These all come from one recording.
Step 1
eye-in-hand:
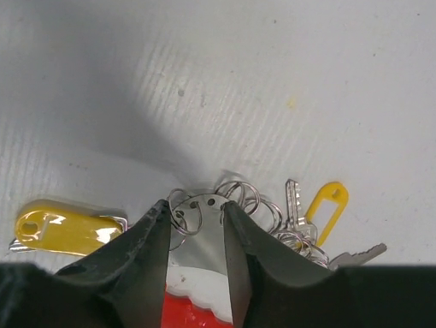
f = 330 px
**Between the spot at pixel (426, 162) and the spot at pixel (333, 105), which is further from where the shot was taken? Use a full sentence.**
In this photo, of the spot at pixel (333, 105) and the spot at pixel (426, 162), the more distant one is the spot at pixel (426, 162).

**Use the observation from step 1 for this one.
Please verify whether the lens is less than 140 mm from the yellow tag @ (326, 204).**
No.

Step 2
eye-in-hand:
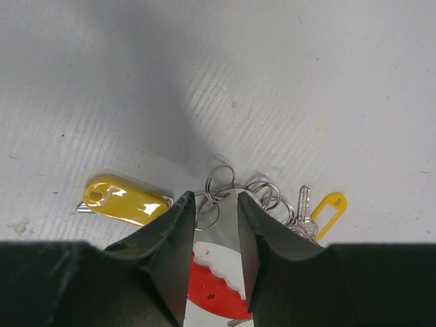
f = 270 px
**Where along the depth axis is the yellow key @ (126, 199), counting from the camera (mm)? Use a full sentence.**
The z-distance from the camera to the yellow key @ (126, 199) is 150 mm.

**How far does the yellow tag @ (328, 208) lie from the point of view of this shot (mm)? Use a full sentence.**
In this image, the depth of the yellow tag @ (328, 208) is roughly 209 mm.

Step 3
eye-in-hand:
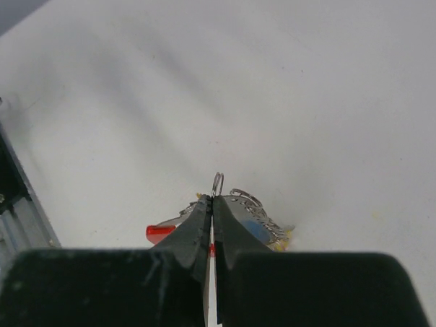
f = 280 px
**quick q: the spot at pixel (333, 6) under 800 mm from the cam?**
Yes.

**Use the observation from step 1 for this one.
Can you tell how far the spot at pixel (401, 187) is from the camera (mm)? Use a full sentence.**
Measured from the camera, the spot at pixel (401, 187) is 237 mm away.

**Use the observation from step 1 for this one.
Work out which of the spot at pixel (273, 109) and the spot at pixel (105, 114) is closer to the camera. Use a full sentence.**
From the camera's viewpoint, the closer of the spot at pixel (273, 109) and the spot at pixel (105, 114) is the spot at pixel (105, 114).

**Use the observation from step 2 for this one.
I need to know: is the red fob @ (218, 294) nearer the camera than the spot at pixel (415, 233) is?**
Yes.

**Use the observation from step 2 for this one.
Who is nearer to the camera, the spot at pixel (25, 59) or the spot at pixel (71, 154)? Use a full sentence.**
Of the spot at pixel (25, 59) and the spot at pixel (71, 154), the camera is closer to the spot at pixel (25, 59).

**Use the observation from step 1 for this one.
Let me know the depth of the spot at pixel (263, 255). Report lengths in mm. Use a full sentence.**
In camera coordinates, the spot at pixel (263, 255) has a depth of 86 mm.

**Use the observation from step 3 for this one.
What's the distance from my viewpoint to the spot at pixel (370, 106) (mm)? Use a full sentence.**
From where the picture was taken, the spot at pixel (370, 106) is about 360 mm away.

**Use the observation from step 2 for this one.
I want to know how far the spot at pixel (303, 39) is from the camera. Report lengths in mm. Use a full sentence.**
In camera coordinates, the spot at pixel (303, 39) has a depth of 141 mm.

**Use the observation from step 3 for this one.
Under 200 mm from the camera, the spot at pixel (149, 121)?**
No.

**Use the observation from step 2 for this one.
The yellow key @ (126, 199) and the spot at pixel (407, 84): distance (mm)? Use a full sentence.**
The direct distance between the yellow key @ (126, 199) and the spot at pixel (407, 84) works out to 195 mm.

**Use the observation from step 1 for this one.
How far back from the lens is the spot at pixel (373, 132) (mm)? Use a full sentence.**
The spot at pixel (373, 132) has a depth from the camera of 206 mm.

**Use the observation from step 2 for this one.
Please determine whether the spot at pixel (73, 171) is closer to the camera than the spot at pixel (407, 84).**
Yes.

